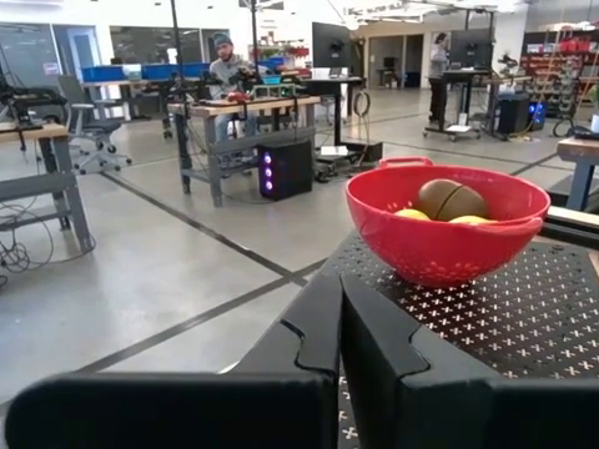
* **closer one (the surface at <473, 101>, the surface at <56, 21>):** surface at <56, 21>
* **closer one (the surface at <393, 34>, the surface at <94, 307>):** surface at <94, 307>
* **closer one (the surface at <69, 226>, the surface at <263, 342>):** surface at <263, 342>
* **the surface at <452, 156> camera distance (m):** 4.6
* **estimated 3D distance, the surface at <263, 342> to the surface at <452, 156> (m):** 4.9
